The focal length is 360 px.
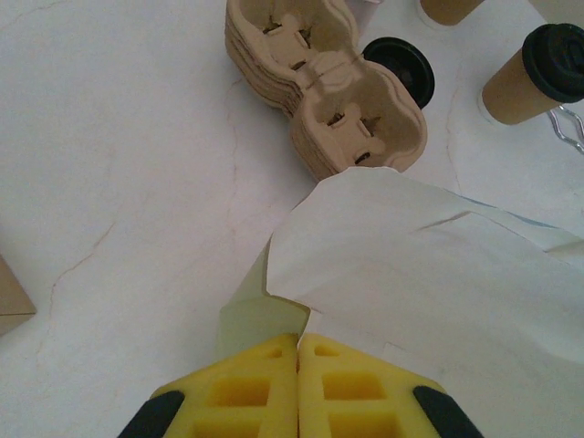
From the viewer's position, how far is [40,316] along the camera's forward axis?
29.3cm

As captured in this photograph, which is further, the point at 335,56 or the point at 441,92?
the point at 441,92

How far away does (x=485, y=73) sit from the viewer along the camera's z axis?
0.47 m

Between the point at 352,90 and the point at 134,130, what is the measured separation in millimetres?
212

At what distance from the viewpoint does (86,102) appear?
1.115 feet

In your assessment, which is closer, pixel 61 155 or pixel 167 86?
pixel 61 155

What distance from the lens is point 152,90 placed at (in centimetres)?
35.8

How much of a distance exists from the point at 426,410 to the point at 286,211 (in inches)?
12.17

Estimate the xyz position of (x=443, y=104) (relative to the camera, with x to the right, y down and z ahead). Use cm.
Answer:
(18.7, -14.1, 44.0)

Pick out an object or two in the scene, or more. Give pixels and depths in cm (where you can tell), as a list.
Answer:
- loose black lid (399, 68)
- black-lidded brown cup (538, 82): 36.3 cm
- white marbled table (119, 182): 33.1 cm

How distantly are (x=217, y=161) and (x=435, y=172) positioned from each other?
0.813ft

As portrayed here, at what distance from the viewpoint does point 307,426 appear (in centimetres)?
5.5

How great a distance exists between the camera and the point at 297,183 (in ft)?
1.22

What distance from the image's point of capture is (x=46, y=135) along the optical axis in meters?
0.33

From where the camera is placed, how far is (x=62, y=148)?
0.33 meters

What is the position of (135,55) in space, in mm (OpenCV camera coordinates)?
(-160, -166, 362)

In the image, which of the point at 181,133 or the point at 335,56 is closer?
the point at 335,56

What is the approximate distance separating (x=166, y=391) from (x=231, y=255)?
0.28m
